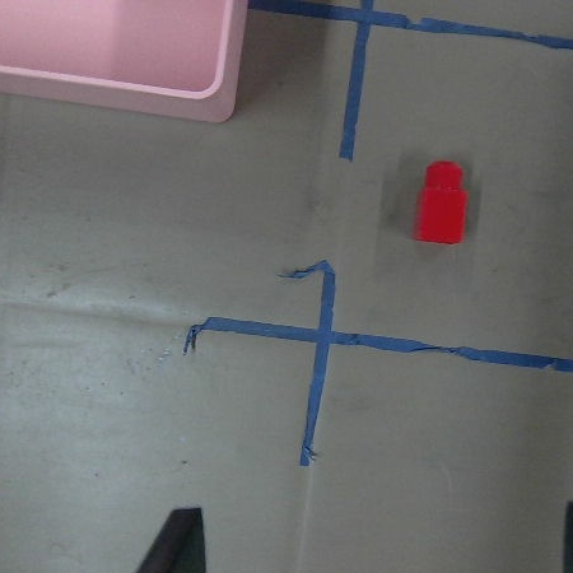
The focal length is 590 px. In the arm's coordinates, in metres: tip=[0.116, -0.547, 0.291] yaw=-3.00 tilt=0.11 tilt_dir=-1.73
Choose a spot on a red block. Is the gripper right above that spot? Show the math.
Red block: pixel (443, 200)
Where the gripper would land: (342, 378)
Error right in the image: about 0.073 m
Error up in the image: about 0.129 m
Image right, in the arm's axes = (cos(yaw), sin(yaw)) = (cos(-3.00), sin(-3.00)) = (-0.990, -0.141)
Image up, in the arm's axes = (-sin(yaw), cos(yaw)) = (0.141, -0.990)
Move = error right * image right + error up * image up = 0.073 * (-0.990, -0.141) + 0.129 * (0.141, -0.990) = (-0.054, -0.138) m
New position = tip + move = (0.116, -0.547) + (-0.054, -0.138) = (0.062, -0.685) m
Distance to move = sqrt((-0.054)^2 + (-0.138)^2) = 0.148 m
Lined up (within 0.02 m)? 0.148 >= 0.02, so no
